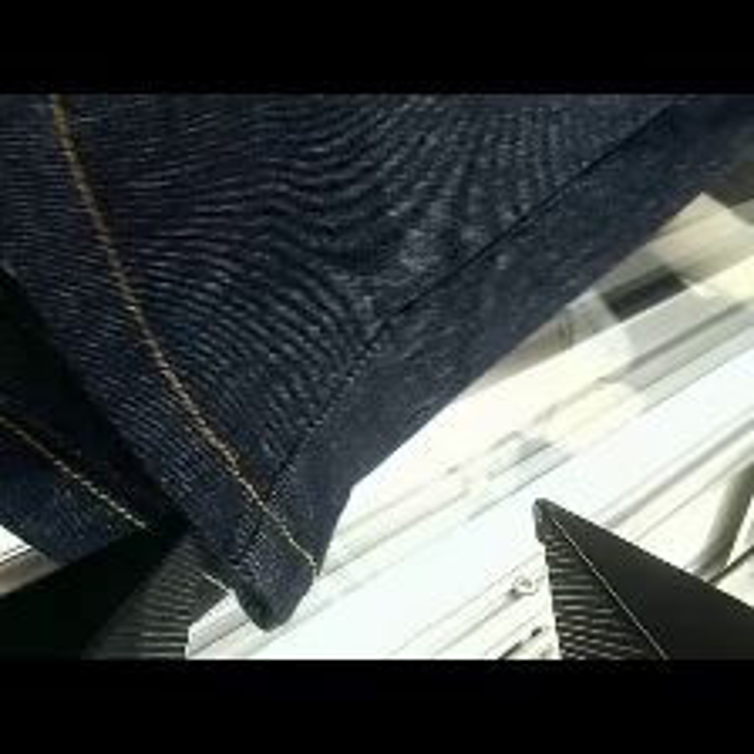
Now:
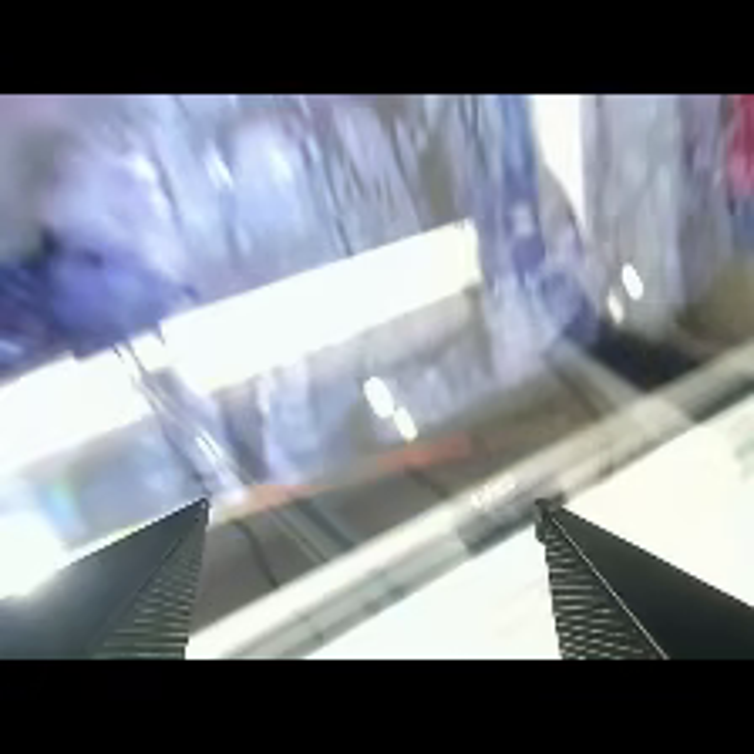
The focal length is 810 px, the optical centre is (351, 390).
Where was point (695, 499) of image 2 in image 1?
[596, 409]
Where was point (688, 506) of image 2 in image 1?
[587, 416]
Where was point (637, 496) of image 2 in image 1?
[537, 403]
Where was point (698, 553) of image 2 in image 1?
[588, 468]
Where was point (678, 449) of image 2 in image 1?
[589, 350]
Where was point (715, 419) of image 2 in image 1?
[633, 317]
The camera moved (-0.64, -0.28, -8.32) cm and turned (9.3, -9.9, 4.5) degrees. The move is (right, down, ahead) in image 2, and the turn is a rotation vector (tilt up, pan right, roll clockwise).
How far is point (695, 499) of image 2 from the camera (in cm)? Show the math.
Same point in image 1: (596, 409)
Lens distortion: small
Corrected for the turn = (596, 409) rotated by (-9.3, 9.9, -4.5) degrees = (771, 522)
Disparity in x = 771 − 695 = 76 px
Pixels from centre = 771 − 351 = 420 px
Depth = (focal length × move right − pixels from centre × move ahead) / disparity = (810 × (-0.64) − 420 × (-8.32)) / 76 = (-518.4 − (-3494.4)) / 76 = 2976 / 76 = 39.2 cm
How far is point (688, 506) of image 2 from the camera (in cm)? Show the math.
Same point in image 1: (587, 416)
Lens distortion: small
Corrected for the turn = (587, 416) rotated by (-9.3, 9.9, -4.5) degrees = (761, 530)
Disparity in x = 761 − 688 = 73 px
Pixels from centre = 761 − 351 = 410 px
Depth = (focal length × move right − pixels from centre × move ahead) / disparity = (810 × (-0.64) − 410 × (-8.32)) / 73 = (-518.4 − (-3411.2)) / 73 = 2892.8 / 73 = 39.6 cm
